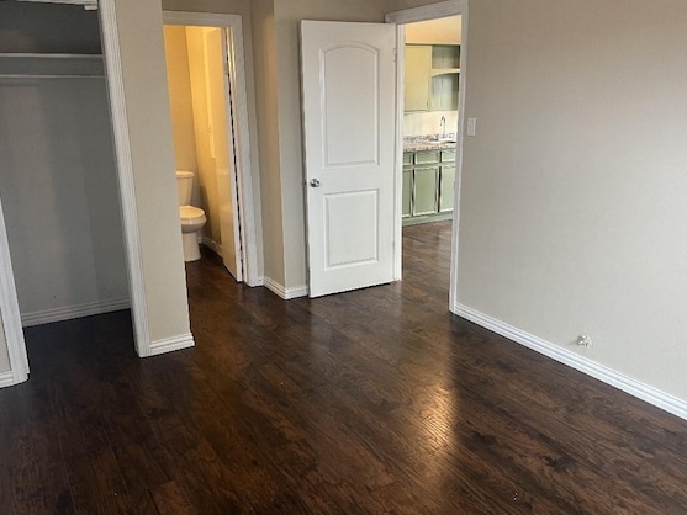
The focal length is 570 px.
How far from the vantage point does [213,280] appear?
491cm

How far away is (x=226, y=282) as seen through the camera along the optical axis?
484cm

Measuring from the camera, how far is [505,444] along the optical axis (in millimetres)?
2551

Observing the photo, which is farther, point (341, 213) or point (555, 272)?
point (341, 213)

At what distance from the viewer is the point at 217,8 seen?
4.05 meters

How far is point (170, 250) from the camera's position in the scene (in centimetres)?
337

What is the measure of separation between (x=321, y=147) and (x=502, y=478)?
262 cm

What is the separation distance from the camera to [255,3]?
4075 millimetres

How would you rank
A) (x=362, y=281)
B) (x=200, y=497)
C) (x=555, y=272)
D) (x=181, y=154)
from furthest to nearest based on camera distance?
(x=181, y=154) → (x=362, y=281) → (x=555, y=272) → (x=200, y=497)

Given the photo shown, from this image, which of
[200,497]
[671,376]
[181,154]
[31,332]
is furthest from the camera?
[181,154]

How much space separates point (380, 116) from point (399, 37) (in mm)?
599

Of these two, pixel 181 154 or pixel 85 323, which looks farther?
pixel 181 154

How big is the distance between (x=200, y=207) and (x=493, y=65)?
3536 millimetres

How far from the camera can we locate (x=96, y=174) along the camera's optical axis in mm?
3982

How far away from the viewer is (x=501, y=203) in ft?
11.6

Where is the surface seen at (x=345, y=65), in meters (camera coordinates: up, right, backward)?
(1.39, 0.02, -4.09)

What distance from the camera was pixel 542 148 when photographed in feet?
10.5

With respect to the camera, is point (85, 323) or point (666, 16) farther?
point (85, 323)

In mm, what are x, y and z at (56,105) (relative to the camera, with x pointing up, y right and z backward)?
(1017, -1917, -3754)

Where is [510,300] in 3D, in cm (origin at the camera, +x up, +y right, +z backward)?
(-27, 106, -362)

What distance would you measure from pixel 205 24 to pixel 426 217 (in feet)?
12.2

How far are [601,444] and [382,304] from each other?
1.98 meters

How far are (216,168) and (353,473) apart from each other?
11.0ft
